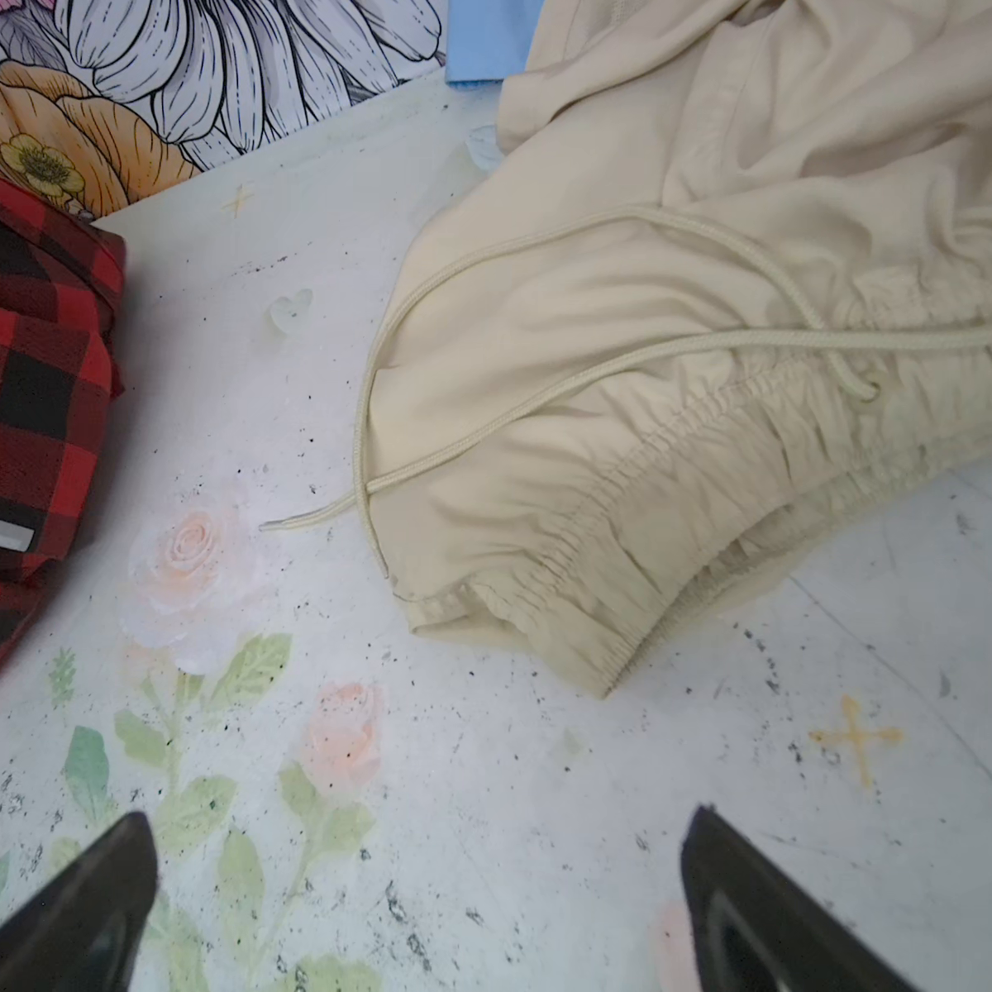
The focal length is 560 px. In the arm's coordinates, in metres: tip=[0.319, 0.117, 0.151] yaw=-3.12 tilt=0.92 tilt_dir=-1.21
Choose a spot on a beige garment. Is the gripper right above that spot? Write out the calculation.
Beige garment: at (964, 159)
Spot straight below the gripper: (558, 792)
Error right in the image ≈ 0.151 m
Error up in the image ≈ 0.171 m
Image right, in the arm's axes = (cos(yaw), sin(yaw)) = (cos(-3.12), sin(-3.12)) = (-1.000, -0.022)
Image up, in the arm's axes = (-sin(yaw), cos(yaw)) = (0.022, -1.000)
Move = error right * image right + error up * image up = 0.151 * (-1.000, -0.022) + 0.171 * (0.022, -1.000) = (-0.147, -0.174) m
New position = tip + move = (0.319, 0.117) + (-0.147, -0.174) = (0.172, -0.057) m
Distance to move = sqrt((-0.147)^2 + (-0.174)^2) = 0.228 m
Lined up (within 0.02 m)? 0.228 >= 0.02, so no
